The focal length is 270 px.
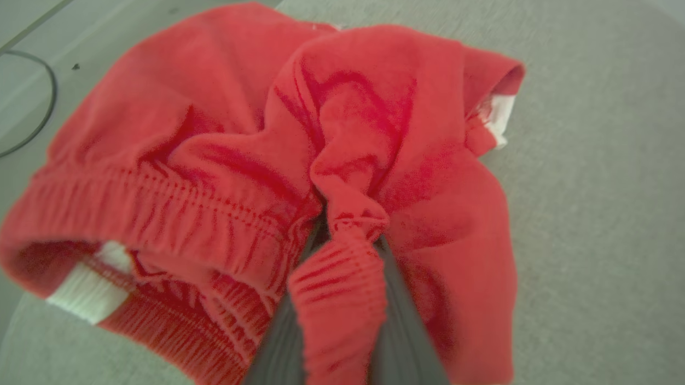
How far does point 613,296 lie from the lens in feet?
0.39

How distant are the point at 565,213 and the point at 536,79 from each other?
3.32 inches

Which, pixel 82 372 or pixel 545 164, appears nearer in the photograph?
pixel 82 372

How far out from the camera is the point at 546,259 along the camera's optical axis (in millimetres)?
122

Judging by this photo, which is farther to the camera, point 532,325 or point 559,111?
point 559,111

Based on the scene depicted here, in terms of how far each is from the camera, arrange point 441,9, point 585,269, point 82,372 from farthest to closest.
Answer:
point 441,9 → point 585,269 → point 82,372

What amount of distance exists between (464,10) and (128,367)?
0.878 ft

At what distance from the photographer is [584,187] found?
13.5 centimetres

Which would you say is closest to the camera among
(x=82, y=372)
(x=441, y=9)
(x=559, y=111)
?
(x=82, y=372)

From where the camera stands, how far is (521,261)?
0.12 m

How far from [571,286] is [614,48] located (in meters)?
0.18

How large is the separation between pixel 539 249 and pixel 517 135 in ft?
0.20

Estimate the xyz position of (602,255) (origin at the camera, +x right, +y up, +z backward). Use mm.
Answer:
(129, -31, -124)

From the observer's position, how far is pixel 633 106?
15.9 centimetres

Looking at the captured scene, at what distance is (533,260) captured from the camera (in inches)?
4.77

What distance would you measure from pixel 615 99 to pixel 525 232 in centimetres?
12.0

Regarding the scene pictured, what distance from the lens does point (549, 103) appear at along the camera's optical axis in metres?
0.15

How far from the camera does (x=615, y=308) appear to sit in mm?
117

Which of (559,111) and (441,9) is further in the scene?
(441,9)

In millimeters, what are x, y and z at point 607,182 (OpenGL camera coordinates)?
(144, 6, -137)

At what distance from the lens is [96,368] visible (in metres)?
0.10

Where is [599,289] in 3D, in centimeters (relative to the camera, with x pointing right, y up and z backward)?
(12.4, -4.6, -11.9)

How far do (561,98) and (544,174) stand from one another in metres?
0.06
